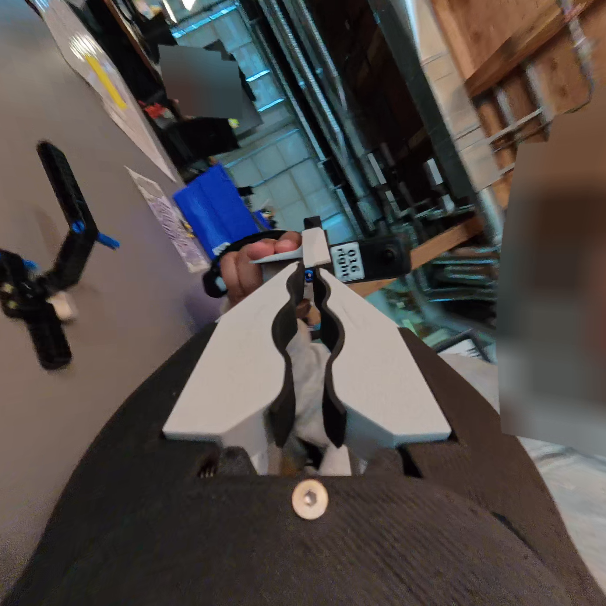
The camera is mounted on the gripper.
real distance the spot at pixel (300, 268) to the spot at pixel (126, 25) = 2.566 meters
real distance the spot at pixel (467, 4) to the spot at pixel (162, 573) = 4.061 meters
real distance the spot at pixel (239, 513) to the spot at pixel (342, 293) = 0.076 meters
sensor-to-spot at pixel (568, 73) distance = 2.175 meters
